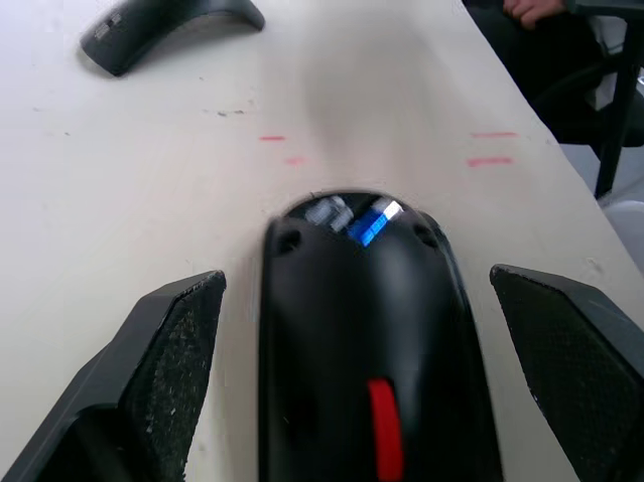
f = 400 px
From the viewpoint of this shot, is point <335, 21> under 10 cm away? Answer: no
hey which is further back, point <326, 102> or point <608, 311> Answer: point <326, 102>
From the camera's point of view, which is nearer: point <125, 16> or point <355, 256>? Answer: point <355, 256>
How far does point <170, 45> lie from the point of view of this shot? Answer: 24.9 cm
I want to know how far point <608, 311> is from point <326, 102>. Answer: 17.4 cm
